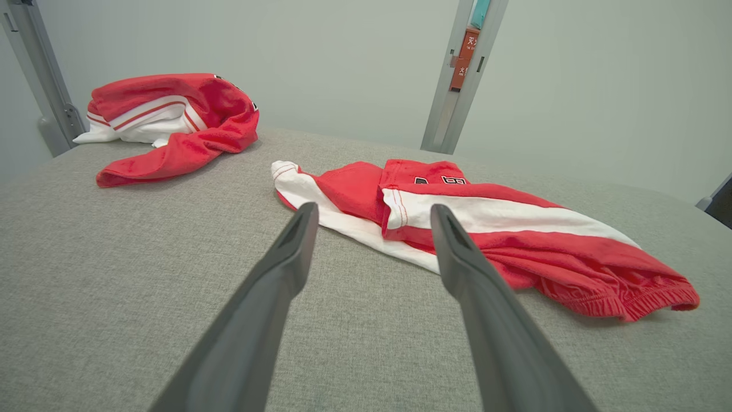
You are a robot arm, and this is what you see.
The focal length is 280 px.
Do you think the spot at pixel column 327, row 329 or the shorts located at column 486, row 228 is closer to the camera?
The spot at pixel column 327, row 329

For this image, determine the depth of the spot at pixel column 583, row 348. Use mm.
206 millimeters

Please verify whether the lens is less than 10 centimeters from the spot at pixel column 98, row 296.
Nope

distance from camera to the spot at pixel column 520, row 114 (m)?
0.728 meters

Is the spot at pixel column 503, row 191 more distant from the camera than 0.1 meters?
Yep

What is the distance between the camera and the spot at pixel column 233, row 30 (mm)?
624 millimeters

